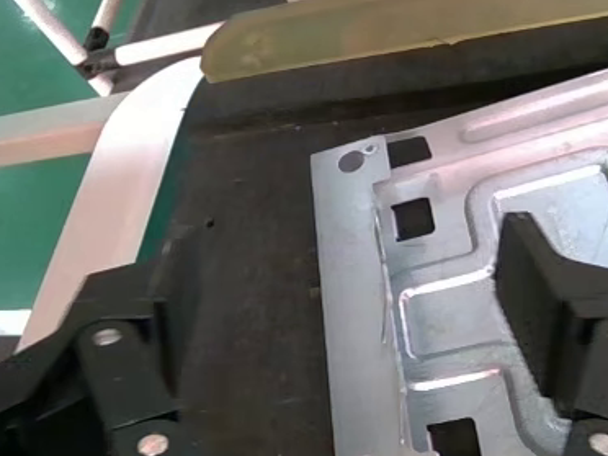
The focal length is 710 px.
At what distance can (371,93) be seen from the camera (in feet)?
0.931

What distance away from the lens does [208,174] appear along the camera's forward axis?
29.7 cm

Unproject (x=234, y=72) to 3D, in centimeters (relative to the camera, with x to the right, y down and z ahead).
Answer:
(-3.1, -6.9, 31.6)

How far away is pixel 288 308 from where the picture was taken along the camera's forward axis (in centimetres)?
24.5

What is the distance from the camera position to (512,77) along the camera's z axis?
263 millimetres

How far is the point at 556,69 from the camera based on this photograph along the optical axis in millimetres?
258

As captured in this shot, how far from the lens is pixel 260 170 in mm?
286

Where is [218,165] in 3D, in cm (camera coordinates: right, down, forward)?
(-3.6, -2.6, 29.8)

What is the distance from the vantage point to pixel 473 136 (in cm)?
24.9

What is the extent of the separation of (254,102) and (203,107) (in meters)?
0.025

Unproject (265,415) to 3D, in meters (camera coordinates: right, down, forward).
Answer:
(-0.012, 0.060, 0.227)

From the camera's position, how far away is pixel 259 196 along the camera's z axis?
0.279 meters

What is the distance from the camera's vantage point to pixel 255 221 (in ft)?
0.893
